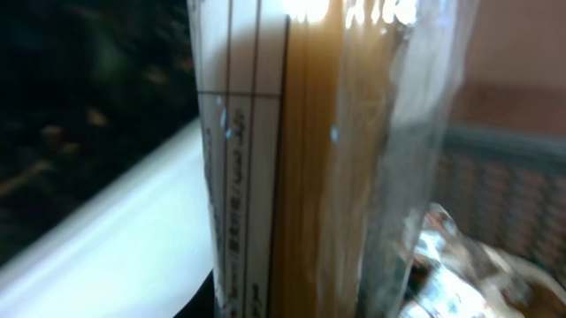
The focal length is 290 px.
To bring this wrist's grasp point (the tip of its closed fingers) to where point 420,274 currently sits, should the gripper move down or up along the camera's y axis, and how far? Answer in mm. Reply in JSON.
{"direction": "down", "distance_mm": 126}

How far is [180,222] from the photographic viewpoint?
0.417 metres

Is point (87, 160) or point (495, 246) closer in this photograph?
point (87, 160)

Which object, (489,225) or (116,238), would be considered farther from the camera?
(489,225)

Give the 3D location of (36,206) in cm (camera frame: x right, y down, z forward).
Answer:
(-30.8, 5.8, 35.2)

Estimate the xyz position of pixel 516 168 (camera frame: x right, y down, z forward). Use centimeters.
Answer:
(26.9, 1.0, 33.1)

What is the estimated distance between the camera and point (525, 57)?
16.25 inches

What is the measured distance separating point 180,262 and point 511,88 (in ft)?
1.833

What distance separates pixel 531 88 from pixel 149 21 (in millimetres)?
549

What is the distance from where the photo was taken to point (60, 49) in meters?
0.343

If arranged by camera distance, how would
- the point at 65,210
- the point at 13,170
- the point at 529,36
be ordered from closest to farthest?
the point at 13,170
the point at 65,210
the point at 529,36

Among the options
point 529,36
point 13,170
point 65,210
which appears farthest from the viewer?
point 529,36

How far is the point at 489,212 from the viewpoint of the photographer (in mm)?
389

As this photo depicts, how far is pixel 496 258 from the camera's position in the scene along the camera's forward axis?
378 millimetres

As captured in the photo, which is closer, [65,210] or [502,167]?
[502,167]

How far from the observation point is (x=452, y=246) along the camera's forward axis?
410 millimetres

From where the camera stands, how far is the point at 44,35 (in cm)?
33.1

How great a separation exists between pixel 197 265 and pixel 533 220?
0.470 metres

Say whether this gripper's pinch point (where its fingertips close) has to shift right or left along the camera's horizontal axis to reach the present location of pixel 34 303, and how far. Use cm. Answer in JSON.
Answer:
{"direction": "left", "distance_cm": 28.3}

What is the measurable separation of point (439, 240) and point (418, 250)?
0.035m

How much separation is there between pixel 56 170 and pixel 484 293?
0.562 m

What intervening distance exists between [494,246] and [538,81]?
24.5 cm

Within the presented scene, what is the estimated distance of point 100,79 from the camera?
14.56 inches

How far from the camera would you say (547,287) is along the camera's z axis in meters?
0.358

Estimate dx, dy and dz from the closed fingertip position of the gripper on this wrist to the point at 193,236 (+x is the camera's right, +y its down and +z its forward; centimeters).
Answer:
(-13.9, 8.3, 34.2)

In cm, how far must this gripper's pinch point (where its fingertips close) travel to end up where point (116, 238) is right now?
34.8

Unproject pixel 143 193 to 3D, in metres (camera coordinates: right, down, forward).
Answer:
(-0.184, 0.043, 0.371)
